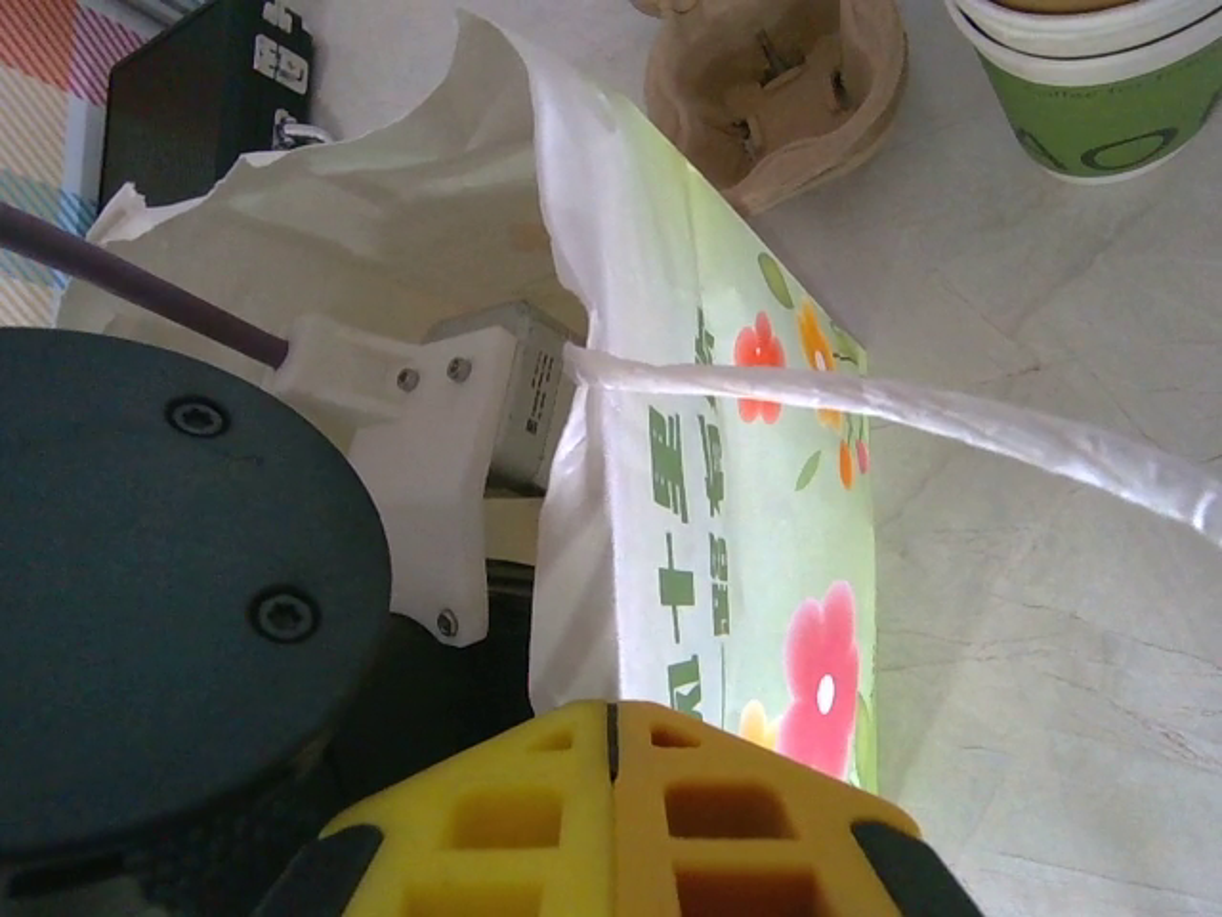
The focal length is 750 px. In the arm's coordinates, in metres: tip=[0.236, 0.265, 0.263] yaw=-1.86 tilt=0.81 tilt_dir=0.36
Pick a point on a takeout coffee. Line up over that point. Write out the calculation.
Takeout coffee: pixel (1098, 98)
Where the gripper would land: (948, 628)
Error right in the picture ≈ 0.065 m
Error up in the picture ≈ 0.155 m
Picture right, in the arm's axes = (cos(yaw), sin(yaw)) = (cos(-1.86), sin(-1.86)) = (-0.285, -0.958)
Picture up, in the arm's axes = (-sin(yaw), cos(yaw)) = (0.958, -0.285)
Move = error right · picture right + error up · picture up = 0.065 · (-0.285, -0.958) + 0.155 · (0.958, -0.285) = (0.130, -0.106) m
Goal = tip + move = (0.236, 0.265) + (0.130, -0.106) = (0.366, 0.159) m
Distance to move = √(0.130² + (-0.106)²) = 0.168 m
Lined up already (within 0.02 m)? 0.168 ≥ 0.02, so no
